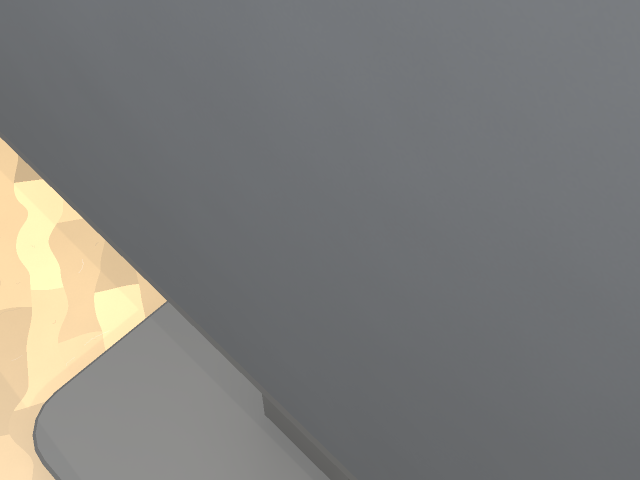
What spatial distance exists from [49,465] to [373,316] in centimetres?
25.4

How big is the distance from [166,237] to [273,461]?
14.9 centimetres

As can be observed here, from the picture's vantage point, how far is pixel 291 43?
0.153 meters

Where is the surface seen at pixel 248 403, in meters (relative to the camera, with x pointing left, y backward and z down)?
(0.035, -0.416, 0.080)

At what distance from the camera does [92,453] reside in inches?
15.82

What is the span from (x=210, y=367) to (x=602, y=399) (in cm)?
29.6

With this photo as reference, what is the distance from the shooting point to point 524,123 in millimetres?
120

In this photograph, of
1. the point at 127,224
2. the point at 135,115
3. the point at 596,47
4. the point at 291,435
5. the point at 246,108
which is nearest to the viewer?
the point at 596,47

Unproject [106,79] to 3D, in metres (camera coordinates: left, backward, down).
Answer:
(0.061, -0.241, -0.046)

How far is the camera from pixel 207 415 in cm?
41.2

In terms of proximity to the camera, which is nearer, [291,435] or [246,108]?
[246,108]

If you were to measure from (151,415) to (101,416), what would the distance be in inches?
0.95

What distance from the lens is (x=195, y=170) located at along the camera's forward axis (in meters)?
0.234

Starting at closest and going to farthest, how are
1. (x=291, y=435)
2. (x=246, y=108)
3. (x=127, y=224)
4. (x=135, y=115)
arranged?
(x=246, y=108)
(x=135, y=115)
(x=127, y=224)
(x=291, y=435)

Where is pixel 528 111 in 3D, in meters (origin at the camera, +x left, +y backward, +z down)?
(-0.029, -0.117, -0.018)

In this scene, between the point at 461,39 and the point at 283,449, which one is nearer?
the point at 461,39

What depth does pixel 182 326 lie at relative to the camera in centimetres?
43.7

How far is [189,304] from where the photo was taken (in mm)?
339

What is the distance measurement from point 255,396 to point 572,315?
29.3 cm

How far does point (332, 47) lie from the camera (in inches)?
5.67

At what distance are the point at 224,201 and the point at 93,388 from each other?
0.728 ft

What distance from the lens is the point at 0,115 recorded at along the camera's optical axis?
0.378 meters

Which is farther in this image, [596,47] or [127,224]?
[127,224]
